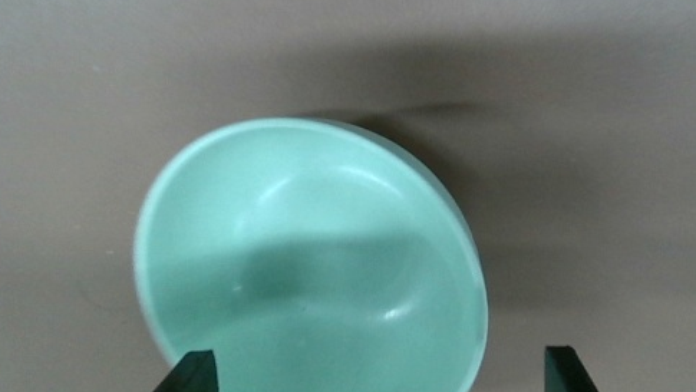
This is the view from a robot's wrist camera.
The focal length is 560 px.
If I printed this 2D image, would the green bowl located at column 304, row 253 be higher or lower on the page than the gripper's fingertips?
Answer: higher
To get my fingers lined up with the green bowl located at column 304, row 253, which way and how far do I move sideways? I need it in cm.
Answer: left: 3.8
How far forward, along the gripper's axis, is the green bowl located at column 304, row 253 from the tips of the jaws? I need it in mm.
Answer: 83
